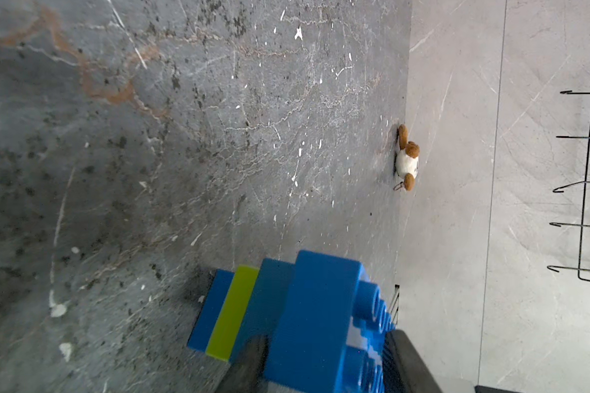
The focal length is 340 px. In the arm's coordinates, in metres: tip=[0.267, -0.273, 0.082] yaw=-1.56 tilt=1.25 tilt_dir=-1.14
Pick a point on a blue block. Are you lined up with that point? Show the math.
Blue block: at (309, 326)
Spot straight below the gripper: (326, 355)
Offset right in the picture ≈ 0.001 m
Offset up in the picture ≈ 0.007 m
Picture right, in the arm's axes = (cos(yaw), sin(yaw)) = (cos(-1.56), sin(-1.56)) = (0.011, -1.000)
Picture up, in the arm's axes = (-sin(yaw), cos(yaw)) = (1.000, 0.011)
Move = offset right × picture right + offset up × picture up = 0.001 × (0.011, -1.000) + 0.007 × (1.000, 0.011) = (0.007, -0.001) m
Target = tip + move = (0.267, -0.273) + (0.007, -0.001) = (0.274, -0.274) m
Distance to move = √(0.007² + (-0.001)²) = 0.007 m
Lined up (within 0.02 m)? 0.007 < 0.02, so yes
